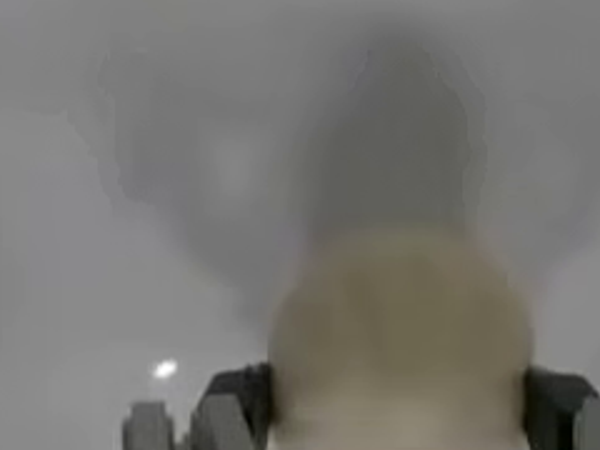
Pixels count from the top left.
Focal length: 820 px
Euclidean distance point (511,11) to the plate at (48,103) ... 15 cm
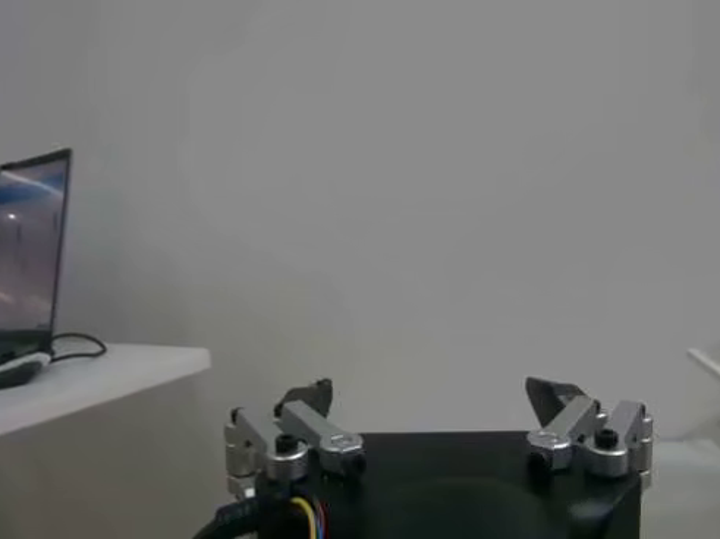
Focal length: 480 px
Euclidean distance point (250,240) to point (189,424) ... 32 cm
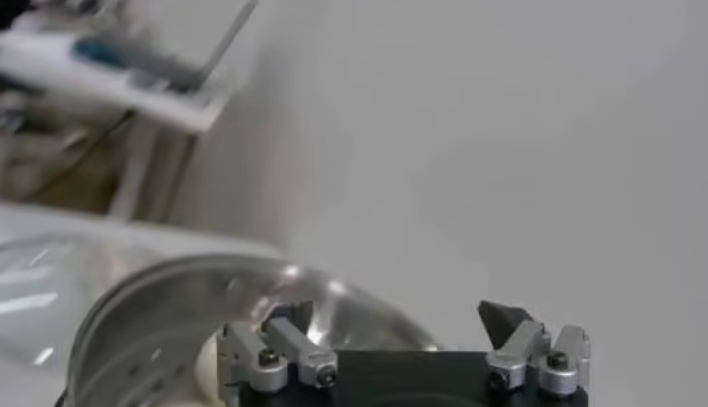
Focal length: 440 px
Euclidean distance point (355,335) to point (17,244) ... 45 cm
